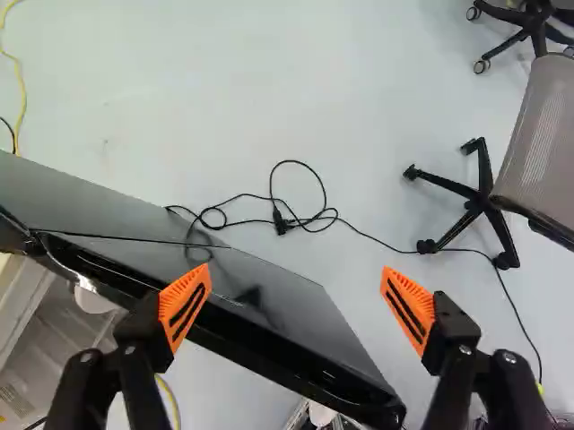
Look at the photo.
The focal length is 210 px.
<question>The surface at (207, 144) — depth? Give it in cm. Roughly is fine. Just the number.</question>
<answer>114</answer>
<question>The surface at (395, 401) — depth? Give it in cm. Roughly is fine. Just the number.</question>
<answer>22</answer>
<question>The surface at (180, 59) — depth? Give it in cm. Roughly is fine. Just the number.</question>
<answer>122</answer>
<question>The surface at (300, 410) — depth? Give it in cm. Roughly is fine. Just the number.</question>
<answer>87</answer>
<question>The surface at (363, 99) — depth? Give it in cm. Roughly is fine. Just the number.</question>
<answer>117</answer>
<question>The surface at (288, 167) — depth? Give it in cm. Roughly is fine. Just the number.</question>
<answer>112</answer>
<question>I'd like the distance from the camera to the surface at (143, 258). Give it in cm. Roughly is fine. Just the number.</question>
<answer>32</answer>
